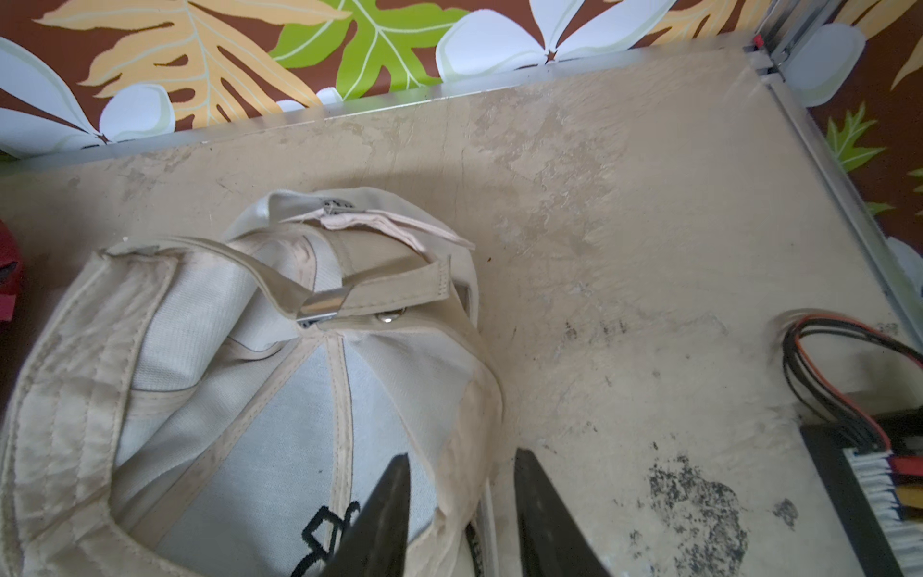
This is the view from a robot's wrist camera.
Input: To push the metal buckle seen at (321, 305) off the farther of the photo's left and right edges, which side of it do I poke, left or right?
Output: Left.
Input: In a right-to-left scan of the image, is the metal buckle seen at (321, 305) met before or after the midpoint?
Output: After.
